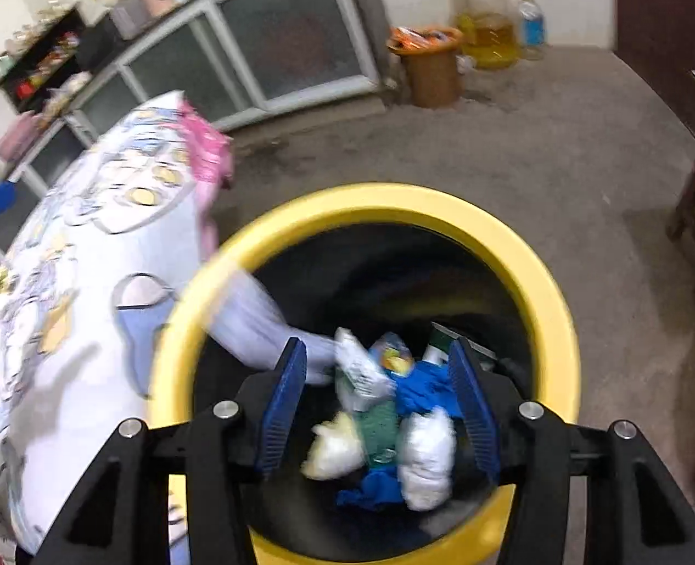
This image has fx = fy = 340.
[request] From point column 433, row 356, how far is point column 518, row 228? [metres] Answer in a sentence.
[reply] Measured point to point, point column 433, row 356 and point column 518, row 228 are 0.575 m apart.
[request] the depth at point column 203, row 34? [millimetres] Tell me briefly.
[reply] Point column 203, row 34 is at a depth of 939 mm.
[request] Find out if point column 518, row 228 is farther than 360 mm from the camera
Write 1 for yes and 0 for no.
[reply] 1
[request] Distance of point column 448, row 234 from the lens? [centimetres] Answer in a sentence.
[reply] Measured from the camera, point column 448, row 234 is 22.0 cm away.
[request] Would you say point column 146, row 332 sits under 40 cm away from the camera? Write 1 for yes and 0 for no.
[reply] 1
